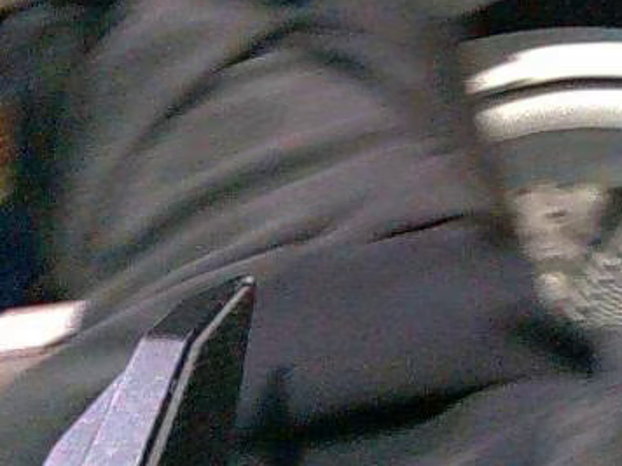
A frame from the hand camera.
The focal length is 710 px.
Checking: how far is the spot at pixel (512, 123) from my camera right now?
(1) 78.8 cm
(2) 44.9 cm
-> 2
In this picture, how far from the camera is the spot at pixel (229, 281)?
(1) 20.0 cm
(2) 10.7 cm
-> 2
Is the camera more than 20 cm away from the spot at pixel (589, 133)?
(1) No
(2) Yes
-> 2
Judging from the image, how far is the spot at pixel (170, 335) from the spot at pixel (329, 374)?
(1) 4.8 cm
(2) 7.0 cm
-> 1
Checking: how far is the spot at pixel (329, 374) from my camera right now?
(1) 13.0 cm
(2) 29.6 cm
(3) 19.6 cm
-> 1
